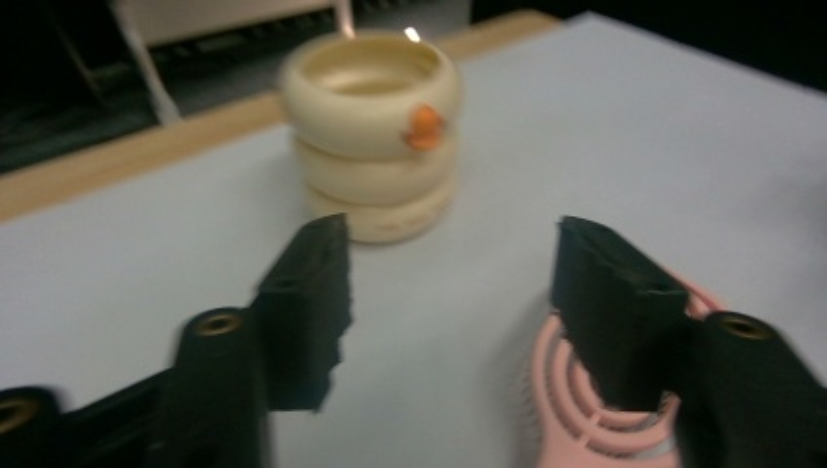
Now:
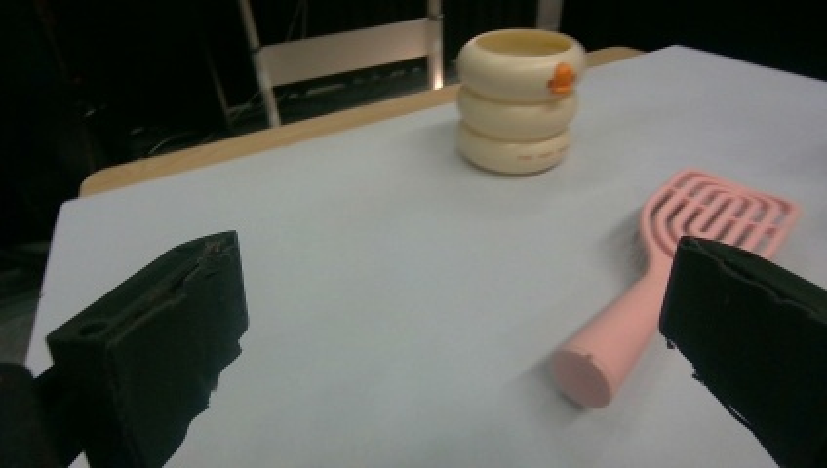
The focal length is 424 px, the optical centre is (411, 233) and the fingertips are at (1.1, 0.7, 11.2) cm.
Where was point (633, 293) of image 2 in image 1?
out of view
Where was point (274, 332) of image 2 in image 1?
out of view
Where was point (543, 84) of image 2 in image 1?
[397, 138]
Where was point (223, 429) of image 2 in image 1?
out of view
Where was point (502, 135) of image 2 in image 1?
[354, 199]
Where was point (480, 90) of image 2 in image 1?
[315, 143]
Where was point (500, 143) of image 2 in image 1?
[353, 207]
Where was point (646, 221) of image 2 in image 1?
[539, 365]
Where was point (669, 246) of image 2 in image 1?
[572, 416]
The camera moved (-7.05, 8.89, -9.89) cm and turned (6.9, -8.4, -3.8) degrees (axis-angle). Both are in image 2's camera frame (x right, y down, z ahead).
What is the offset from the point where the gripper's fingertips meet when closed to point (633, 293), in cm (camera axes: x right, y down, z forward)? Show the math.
In image 1: out of view, so can't triangulate
Depth by eye ≈ 22.0 cm
Right of the camera = (x − centre x) × depth / focal length = (633 − 411) × 22.0 / 424 = 11.5 cm
Down from the camera = (y − centre y) × depth / focal length = (293 − 233) × 22.0 / 424 = 3.1 cm
From the fingertips = (right, down, depth) − fingertips = (11.5, 3.1, 22.0) − (1.1, 0.7, 11.2) = (10.4, 2.4, 10.8) cm
Would closing now pinch that exact spot? no
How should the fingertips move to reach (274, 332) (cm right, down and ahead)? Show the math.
In image 1: out of view, so can't triangulate
Depth by eye ≈ 24.4 cm
Right of the camera = (x − centre x) × depth / focal length = (274 − 411) × 24.4 / 424 = -7.9 cm
Down from the camera = (y − centre y) × depth / focal length = (332 − 233) × 24.4 / 424 = 5.7 cm
From the fingertips = (right, down, depth) − fingertips = (-7.9, 5.7, 24.4) − (1.1, 0.7, 11.2) = (-9.0, 5.0, 13.2) cm
Would closing now pinch that exact spot? no
